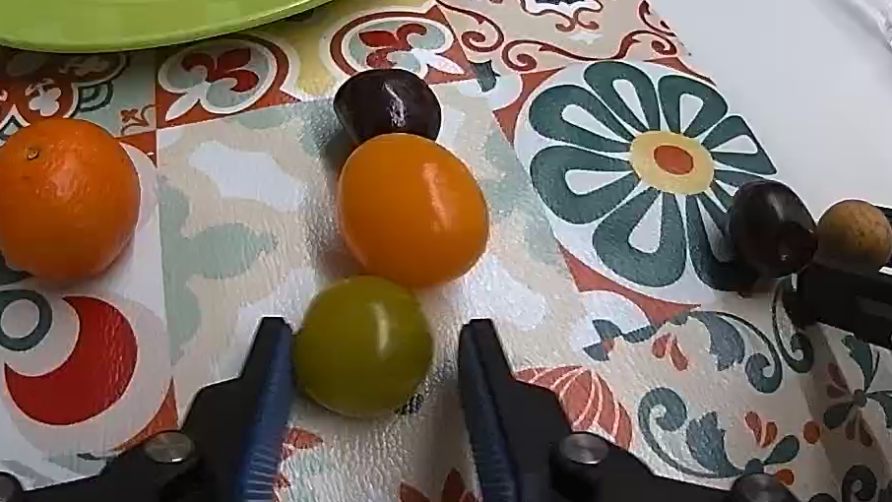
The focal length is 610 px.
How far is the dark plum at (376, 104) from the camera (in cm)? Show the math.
Real size: about 2.7 cm
Endpoints: (333, 106), (439, 103)
Apparent size = sqrt((439 - 333)^2 + (106 - 103)^2) = 106 px
Distance from the camera = focal length * real size / apparent size = 610 * 2.7 / 106 = 15.5 cm
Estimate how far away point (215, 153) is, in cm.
16.2
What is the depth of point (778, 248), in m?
0.131
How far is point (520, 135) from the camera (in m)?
0.171
